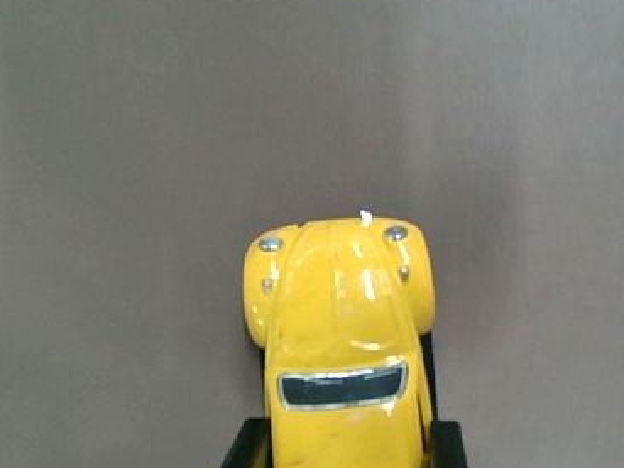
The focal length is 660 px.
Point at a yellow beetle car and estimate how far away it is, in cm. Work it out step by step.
Pixel: (339, 294)
Edge pixels: (271, 428), (431, 411)
Span in the image = sqrt((431 - 271)**2 + (428 - 411)**2) = 161 px
Actual span ~ 3.6 cm
Depth = focal length * actual span / span in the image = 660 * 3.6 / 161 = 14.8 cm
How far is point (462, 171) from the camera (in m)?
0.173
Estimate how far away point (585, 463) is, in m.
0.174
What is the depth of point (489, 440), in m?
0.174
